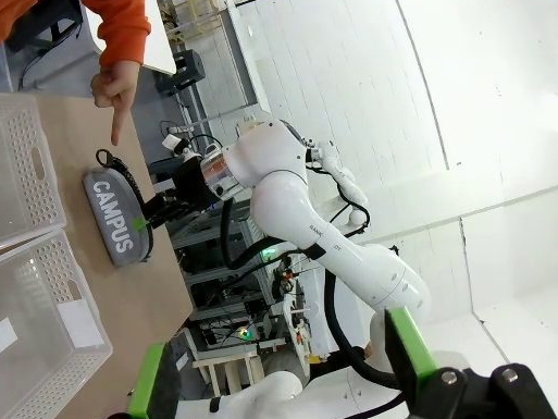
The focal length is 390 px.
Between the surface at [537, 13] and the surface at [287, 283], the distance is 14 ft.
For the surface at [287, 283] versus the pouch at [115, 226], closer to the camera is the pouch at [115, 226].
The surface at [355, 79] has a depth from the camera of 14 ft.
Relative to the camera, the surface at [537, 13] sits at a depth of 12 ft.
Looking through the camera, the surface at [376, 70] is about 13 ft away.
